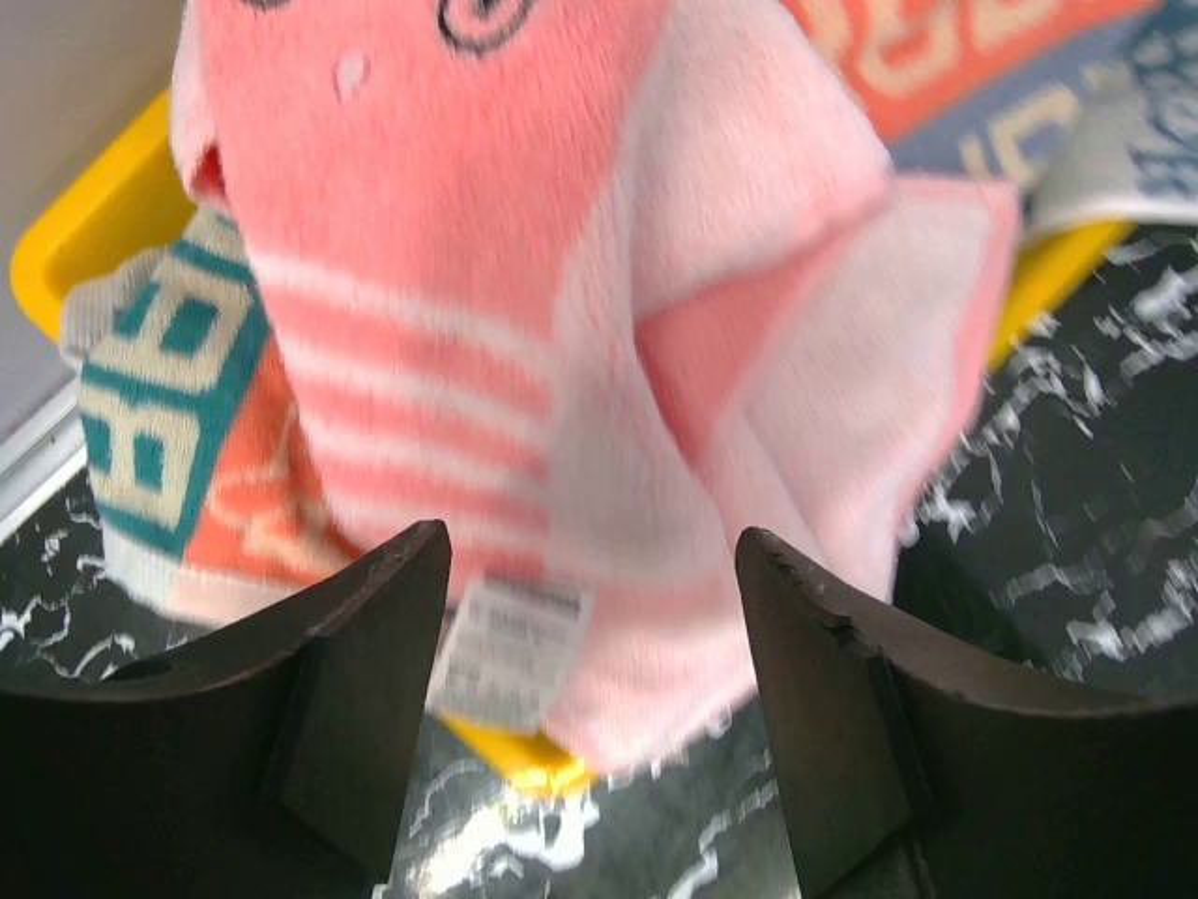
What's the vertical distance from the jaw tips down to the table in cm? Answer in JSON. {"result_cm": 14.0}
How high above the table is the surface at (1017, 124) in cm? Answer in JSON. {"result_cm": 7.8}
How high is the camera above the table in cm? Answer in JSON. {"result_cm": 28.9}
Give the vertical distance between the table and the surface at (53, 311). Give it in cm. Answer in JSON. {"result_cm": 6.5}
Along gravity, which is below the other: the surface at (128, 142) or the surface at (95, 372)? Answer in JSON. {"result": "surface at (128, 142)"}
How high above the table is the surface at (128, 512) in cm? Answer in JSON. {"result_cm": 8.1}
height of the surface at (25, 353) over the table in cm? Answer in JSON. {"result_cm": 1.8}
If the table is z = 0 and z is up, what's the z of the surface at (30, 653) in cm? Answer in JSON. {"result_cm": 0.0}
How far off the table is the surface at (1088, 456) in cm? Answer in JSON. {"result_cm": 0.0}
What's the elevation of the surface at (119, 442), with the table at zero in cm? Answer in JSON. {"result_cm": 8.3}
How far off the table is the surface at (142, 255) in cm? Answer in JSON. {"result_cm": 5.3}
